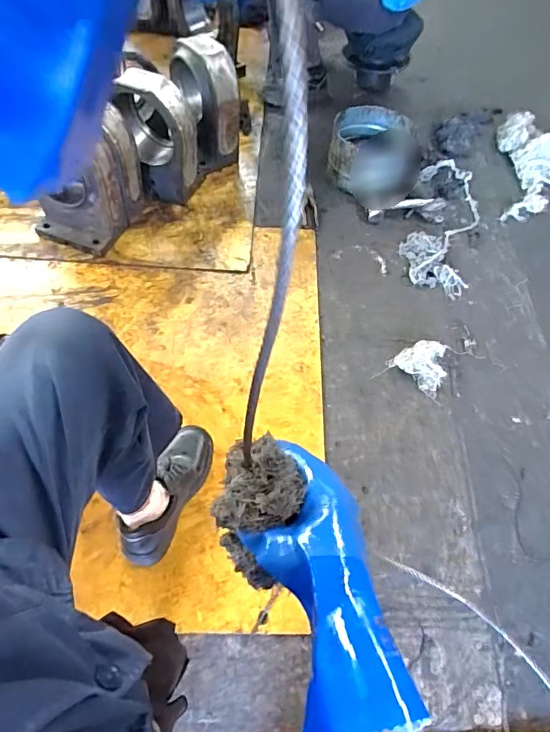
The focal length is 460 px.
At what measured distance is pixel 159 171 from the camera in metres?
1.375

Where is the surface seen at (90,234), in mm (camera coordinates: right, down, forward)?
(-509, -362, 1313)

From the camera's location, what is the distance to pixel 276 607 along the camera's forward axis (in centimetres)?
82.6

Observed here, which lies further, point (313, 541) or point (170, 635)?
point (170, 635)

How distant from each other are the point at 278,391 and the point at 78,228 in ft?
2.425

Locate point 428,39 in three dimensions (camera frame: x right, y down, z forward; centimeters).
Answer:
(69.7, -148.2, 216.2)

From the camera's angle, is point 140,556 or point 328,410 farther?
point 328,410

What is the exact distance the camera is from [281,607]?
82.3 centimetres

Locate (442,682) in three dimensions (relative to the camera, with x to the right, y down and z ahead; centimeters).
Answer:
(28.7, 54.5, 76.9)

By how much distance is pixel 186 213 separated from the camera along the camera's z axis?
4.633 ft

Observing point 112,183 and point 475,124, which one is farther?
point 475,124

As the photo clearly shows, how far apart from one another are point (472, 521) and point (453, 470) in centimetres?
11.4

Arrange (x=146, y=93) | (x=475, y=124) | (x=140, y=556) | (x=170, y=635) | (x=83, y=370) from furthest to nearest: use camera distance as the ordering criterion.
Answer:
(x=475, y=124)
(x=146, y=93)
(x=140, y=556)
(x=170, y=635)
(x=83, y=370)

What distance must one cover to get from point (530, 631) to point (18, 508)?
87.5 cm

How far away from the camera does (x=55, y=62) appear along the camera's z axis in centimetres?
17.0

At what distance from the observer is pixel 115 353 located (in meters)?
0.557

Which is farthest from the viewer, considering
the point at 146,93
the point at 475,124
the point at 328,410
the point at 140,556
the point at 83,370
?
the point at 475,124

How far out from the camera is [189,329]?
1186mm

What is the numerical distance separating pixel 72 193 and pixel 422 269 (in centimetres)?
95.9

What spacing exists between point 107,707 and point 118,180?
3.962 ft

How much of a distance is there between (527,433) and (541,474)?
0.324 feet

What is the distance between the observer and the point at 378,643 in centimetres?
31.6

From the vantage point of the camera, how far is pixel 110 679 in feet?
1.112
